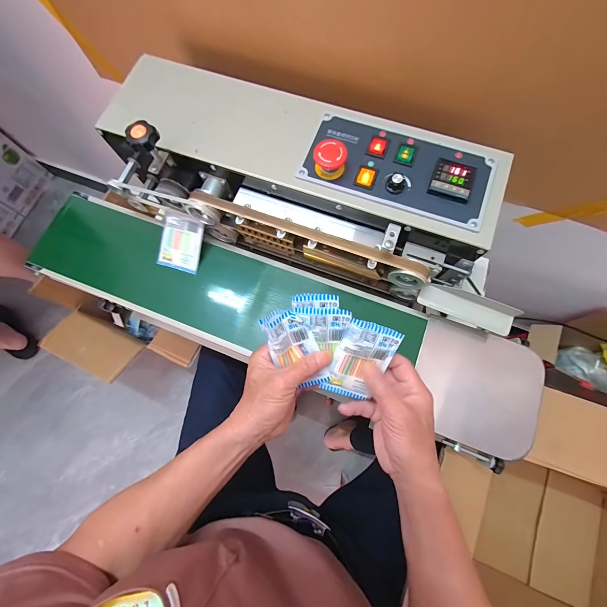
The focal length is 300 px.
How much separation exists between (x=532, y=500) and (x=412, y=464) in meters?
0.66

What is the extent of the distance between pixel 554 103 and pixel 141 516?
0.93 m

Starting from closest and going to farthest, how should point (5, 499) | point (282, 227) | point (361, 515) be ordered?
point (282, 227) → point (361, 515) → point (5, 499)

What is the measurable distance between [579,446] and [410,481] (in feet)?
2.15

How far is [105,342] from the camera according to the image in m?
0.83

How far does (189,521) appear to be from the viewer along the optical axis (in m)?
0.32

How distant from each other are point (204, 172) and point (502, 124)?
64.6 centimetres

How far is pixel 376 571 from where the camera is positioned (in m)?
0.47

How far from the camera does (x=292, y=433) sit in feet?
3.29

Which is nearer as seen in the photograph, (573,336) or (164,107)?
(164,107)

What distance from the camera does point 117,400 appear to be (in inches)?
40.74

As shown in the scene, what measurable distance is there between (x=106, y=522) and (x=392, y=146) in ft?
1.73

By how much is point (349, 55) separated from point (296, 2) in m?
0.14

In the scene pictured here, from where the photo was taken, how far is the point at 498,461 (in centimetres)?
40.0

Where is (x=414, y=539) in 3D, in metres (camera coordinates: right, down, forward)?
(0.114, 0.243, 0.307)

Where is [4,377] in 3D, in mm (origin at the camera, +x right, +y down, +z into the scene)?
(-1041, 257, 1036)

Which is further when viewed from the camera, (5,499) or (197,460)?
(5,499)

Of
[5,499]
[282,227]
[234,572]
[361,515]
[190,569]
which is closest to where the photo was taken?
[190,569]

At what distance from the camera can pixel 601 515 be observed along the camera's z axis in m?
0.67

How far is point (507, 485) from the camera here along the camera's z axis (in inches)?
29.50

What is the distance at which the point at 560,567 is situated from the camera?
66.6cm

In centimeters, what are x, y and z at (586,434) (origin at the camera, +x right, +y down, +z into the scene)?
(64.3, 29.9, 67.6)

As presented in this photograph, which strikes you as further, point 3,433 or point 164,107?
point 3,433
